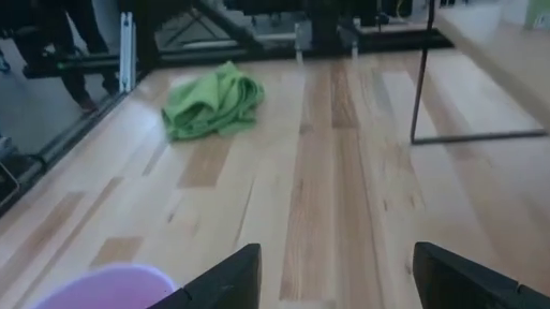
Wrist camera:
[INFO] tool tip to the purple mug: 15.4 cm
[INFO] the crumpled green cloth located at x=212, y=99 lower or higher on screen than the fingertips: Higher
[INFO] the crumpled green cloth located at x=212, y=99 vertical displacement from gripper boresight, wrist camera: Up 1.3 cm
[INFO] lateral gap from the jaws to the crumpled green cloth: Left 13.7 cm
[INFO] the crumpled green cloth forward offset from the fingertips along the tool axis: 39.6 cm
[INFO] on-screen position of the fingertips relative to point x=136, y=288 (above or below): Above
